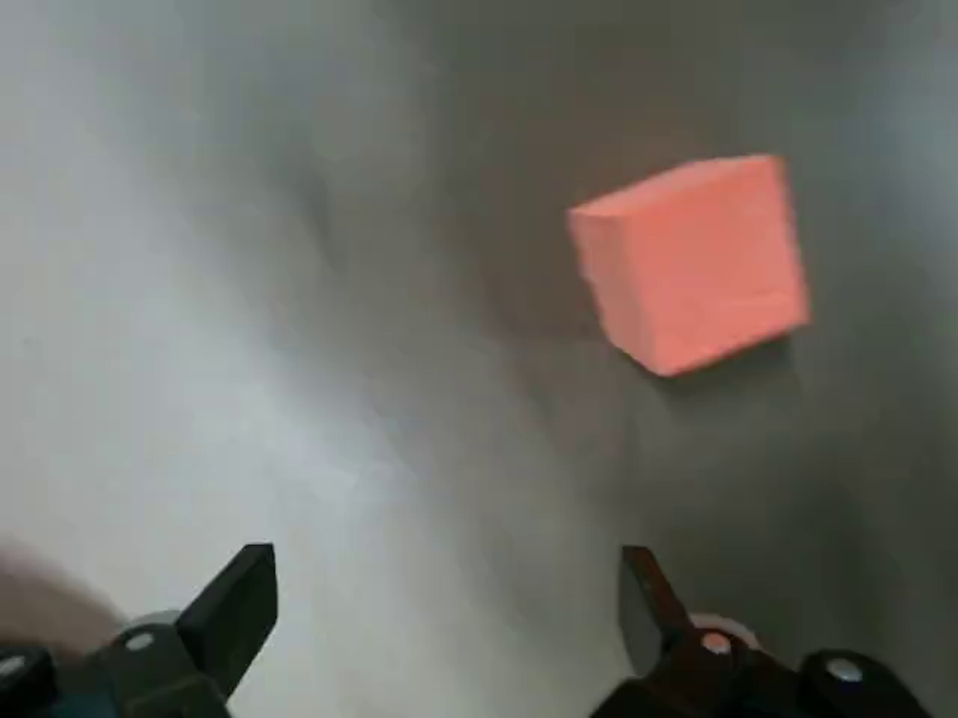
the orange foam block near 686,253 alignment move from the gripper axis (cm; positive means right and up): 8.0, 8.4
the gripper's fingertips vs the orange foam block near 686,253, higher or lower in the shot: lower
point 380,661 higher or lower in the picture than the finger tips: lower
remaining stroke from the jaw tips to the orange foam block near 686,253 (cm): 6.1
